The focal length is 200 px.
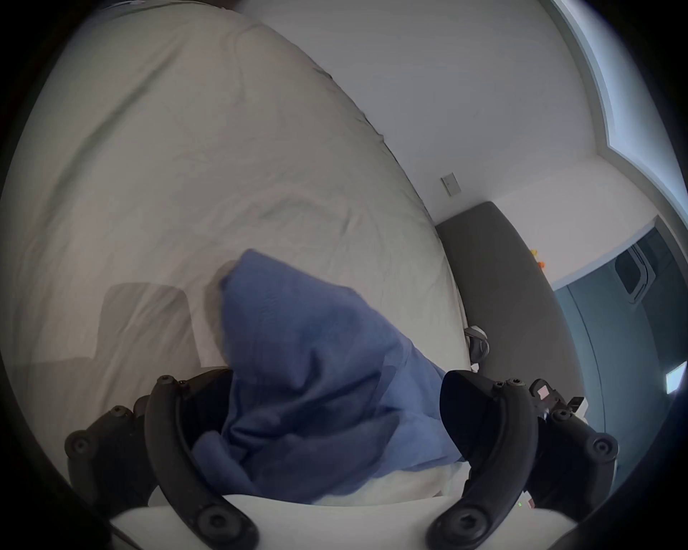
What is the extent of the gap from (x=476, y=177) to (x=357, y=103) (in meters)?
0.94

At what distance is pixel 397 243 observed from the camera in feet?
1.25

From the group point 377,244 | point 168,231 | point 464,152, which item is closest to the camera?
point 168,231

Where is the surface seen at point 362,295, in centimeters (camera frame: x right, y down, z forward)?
(1.9, 2.1, 21.3)

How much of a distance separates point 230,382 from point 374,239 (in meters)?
0.26

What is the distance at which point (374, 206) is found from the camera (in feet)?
1.18

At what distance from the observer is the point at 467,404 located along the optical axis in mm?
63

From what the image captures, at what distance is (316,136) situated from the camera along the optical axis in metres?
0.28

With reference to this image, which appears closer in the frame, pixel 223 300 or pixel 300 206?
pixel 223 300

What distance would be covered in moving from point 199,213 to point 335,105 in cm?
66.1

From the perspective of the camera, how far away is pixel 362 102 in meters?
0.90

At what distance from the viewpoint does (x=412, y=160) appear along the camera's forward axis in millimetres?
1142

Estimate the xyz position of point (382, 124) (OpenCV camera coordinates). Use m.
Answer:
(0.231, -0.908, 0.993)

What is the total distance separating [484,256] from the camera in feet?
3.31

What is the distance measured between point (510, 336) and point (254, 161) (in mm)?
1045

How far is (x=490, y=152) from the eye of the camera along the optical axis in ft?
3.18

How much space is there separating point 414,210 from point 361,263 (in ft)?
2.14

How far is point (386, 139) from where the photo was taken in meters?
1.06

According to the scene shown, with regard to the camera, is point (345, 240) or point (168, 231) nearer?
point (168, 231)

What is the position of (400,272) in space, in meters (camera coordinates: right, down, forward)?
(0.093, -0.006, 0.334)

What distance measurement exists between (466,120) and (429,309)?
1.25 metres

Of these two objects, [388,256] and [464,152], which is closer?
[388,256]

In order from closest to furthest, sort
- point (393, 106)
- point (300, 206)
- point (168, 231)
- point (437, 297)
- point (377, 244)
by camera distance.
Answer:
point (168, 231) → point (300, 206) → point (377, 244) → point (437, 297) → point (393, 106)
